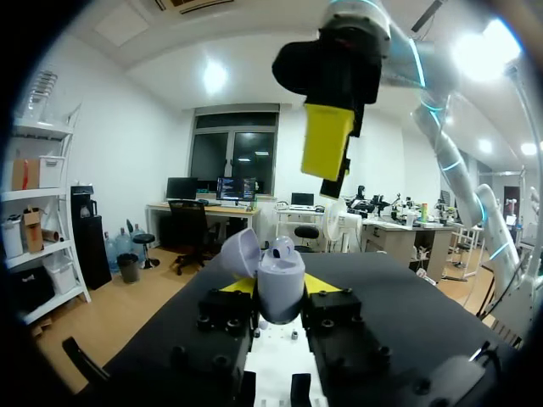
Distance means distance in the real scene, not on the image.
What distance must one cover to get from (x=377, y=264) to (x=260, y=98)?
9.449 ft

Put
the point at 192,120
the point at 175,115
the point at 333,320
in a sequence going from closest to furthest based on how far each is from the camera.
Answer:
the point at 333,320 < the point at 175,115 < the point at 192,120

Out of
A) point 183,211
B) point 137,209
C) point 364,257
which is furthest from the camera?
point 137,209

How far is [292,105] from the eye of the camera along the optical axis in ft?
8.960

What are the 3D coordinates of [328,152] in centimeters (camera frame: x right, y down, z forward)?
(3.4, -3.8, 11.6)

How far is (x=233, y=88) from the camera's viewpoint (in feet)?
7.146

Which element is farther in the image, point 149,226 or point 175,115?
point 175,115

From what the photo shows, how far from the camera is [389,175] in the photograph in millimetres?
2558

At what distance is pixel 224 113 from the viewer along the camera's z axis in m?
2.923

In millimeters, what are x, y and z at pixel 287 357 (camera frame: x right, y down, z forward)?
(11, 210, 184)

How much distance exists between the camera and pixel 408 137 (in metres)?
2.474

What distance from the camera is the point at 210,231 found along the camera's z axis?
6.291 feet

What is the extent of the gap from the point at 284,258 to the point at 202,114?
3.633 m

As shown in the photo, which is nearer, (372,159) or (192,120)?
(372,159)

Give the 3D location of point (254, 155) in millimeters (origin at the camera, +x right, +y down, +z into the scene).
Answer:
(-429, -902, 3001)

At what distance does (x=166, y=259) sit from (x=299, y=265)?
2.620m

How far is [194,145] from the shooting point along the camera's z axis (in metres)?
3.068

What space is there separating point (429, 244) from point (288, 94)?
2.758m

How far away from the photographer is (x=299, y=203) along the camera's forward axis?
263.6 centimetres

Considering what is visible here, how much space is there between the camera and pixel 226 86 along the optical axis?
2087mm

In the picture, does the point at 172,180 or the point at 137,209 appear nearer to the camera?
the point at 137,209

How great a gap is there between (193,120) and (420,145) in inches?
175.48

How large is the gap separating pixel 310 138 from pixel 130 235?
2426mm
